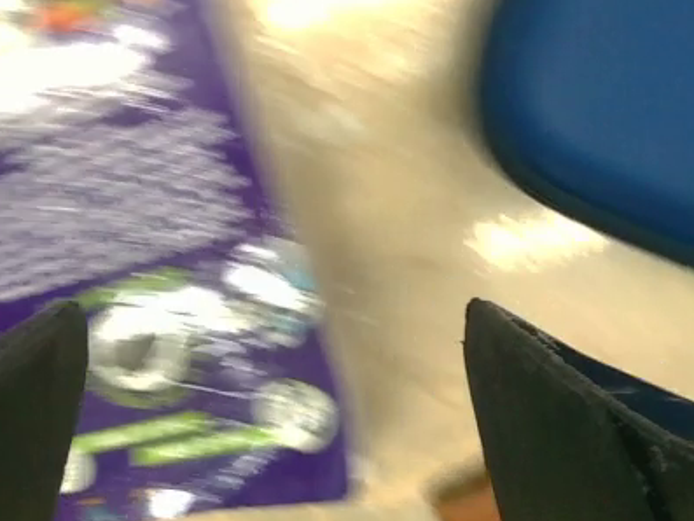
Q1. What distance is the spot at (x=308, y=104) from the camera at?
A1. ~8.7in

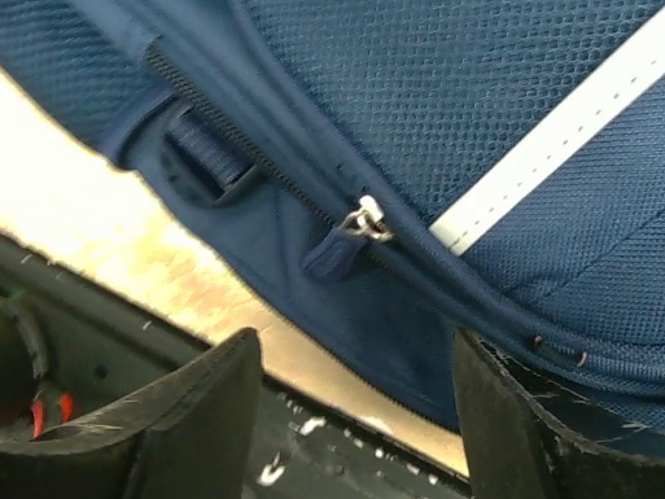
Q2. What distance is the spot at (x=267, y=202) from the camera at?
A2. ~6.1in

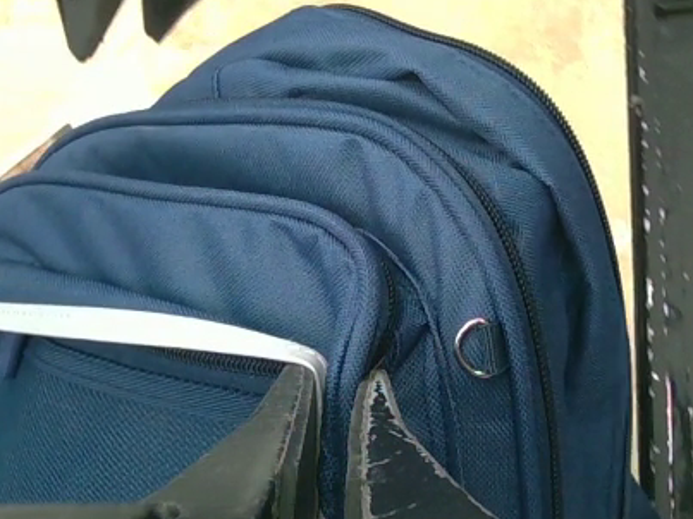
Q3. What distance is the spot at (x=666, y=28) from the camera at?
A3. ~17.5in

